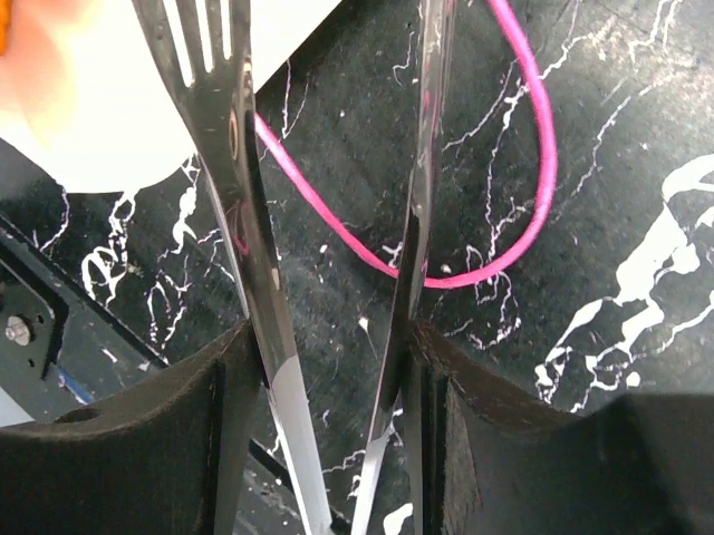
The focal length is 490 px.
<question>Tell me how far into the scene the spot at pixel (x=572, y=394) sits, measured from the camera. Answer in centimetres. A rough figure will do.</question>
<answer>17</answer>
<question>Work out whether the spot at pixel (x=346, y=392) or the spot at pixel (x=240, y=446) is the more distant one.</question>
<answer>spot at pixel (x=346, y=392)</answer>
<question>what is distance of the spot at pixel (x=161, y=468) to the camera
Answer in centimetres. A rough figure will do.</question>
<answer>7</answer>
